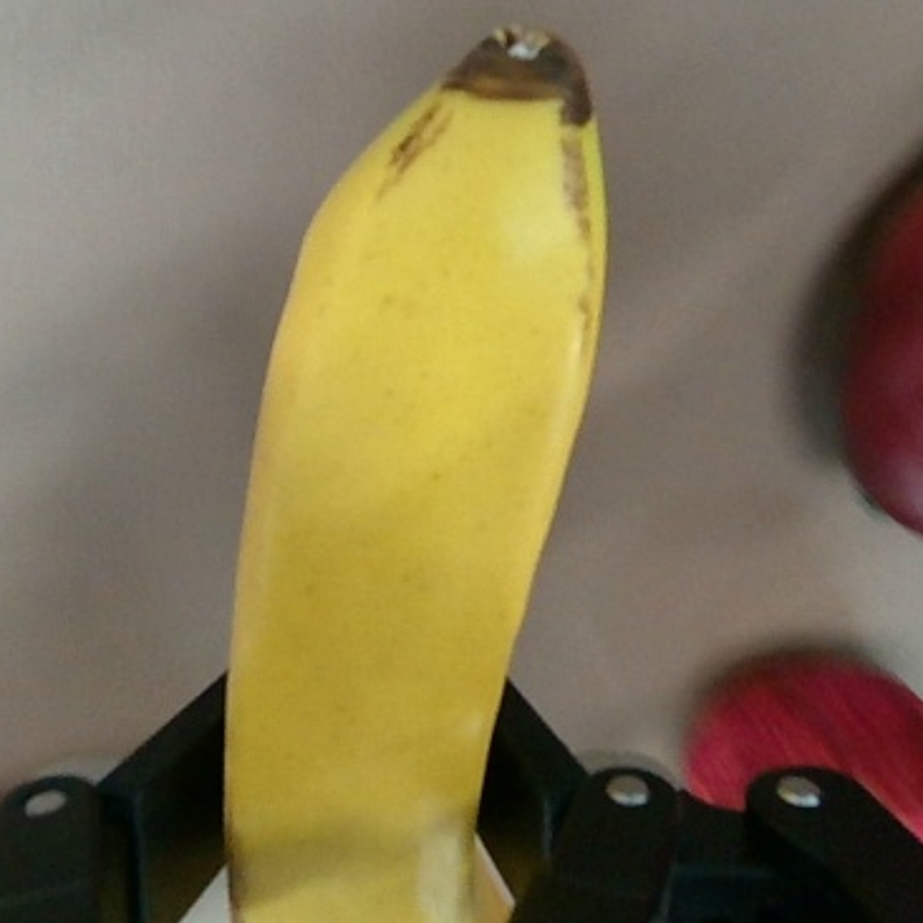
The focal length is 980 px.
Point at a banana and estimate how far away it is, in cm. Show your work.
Pixel: (440, 321)
Opposite edges: (257, 453), (554, 511)
Size in the image = sqrt((554 - 257)^2 + (511 - 453)^2) = 303 px
Actual size: about 3.2 cm
Depth = focal length * actual size / size in the image = 980 * 3.2 / 303 = 10.3 cm
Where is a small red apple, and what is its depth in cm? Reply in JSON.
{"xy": [828, 712], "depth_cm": 23.6}
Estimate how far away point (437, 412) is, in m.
0.097
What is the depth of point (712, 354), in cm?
21.9
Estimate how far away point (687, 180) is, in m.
0.199
